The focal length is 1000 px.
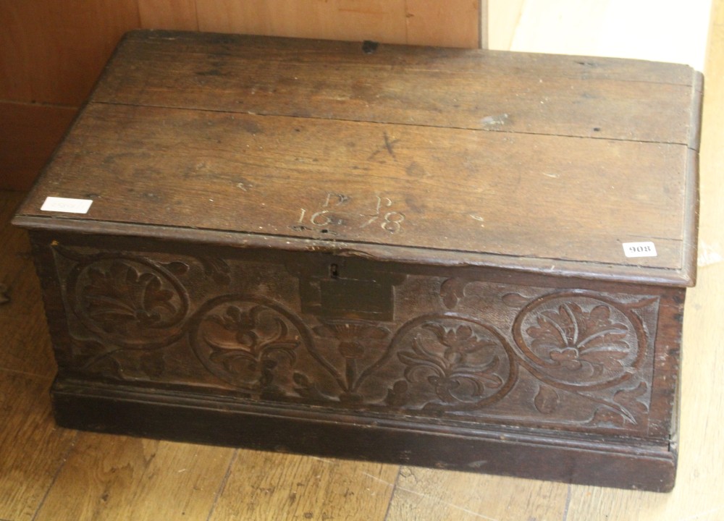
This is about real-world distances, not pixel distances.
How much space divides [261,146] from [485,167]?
1.10 feet

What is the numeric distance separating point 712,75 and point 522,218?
1183 millimetres

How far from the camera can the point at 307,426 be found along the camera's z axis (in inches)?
61.8

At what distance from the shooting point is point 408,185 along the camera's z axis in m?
1.42

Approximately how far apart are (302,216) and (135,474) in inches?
20.6

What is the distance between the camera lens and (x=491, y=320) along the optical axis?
140 centimetres

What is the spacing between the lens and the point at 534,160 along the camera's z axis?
1.45 metres

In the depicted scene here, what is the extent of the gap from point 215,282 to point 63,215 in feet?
0.76

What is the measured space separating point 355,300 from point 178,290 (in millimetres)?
261

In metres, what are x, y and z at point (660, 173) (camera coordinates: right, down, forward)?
(0.42, -0.12, 1.42)

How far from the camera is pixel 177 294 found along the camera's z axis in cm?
146

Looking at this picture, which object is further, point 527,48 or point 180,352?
point 527,48

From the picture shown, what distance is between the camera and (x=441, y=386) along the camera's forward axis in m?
1.49

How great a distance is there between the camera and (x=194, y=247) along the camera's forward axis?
1393mm

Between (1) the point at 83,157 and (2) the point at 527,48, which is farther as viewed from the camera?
(2) the point at 527,48

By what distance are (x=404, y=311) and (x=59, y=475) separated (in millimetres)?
620

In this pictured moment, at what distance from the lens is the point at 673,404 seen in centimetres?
150

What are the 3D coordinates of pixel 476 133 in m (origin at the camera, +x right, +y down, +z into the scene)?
(0.17, -0.19, 1.50)

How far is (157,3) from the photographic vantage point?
174cm

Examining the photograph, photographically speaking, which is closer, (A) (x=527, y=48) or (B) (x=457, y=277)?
(B) (x=457, y=277)

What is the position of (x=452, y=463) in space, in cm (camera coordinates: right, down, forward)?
(14, 32, 157)
